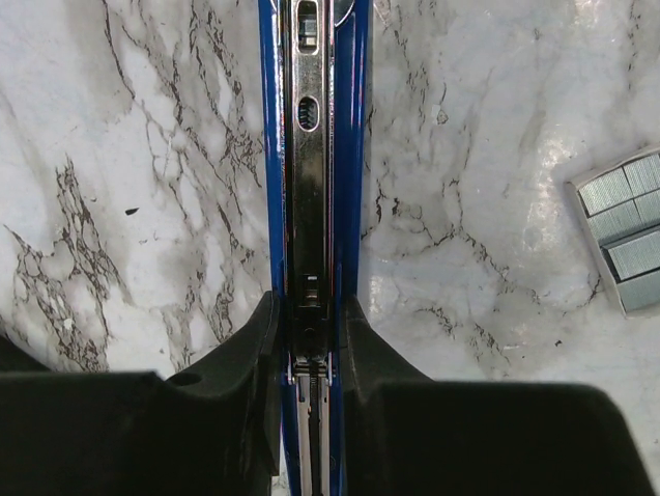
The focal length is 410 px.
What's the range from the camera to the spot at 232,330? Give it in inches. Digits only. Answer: 7.9
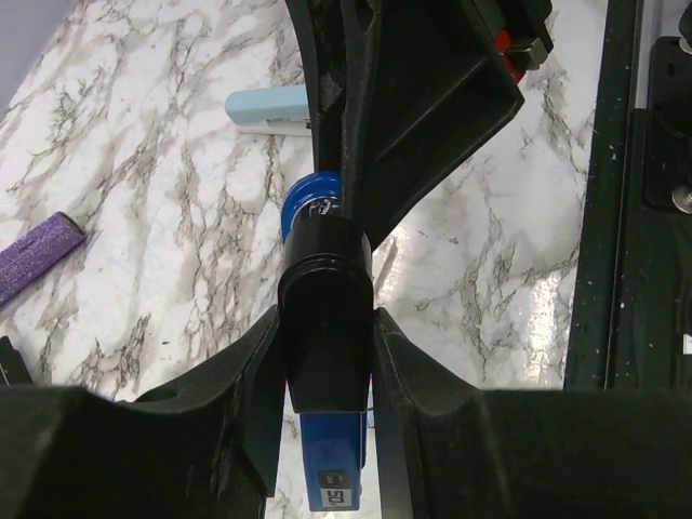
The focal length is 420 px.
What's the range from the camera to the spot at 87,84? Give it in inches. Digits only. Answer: 21.4
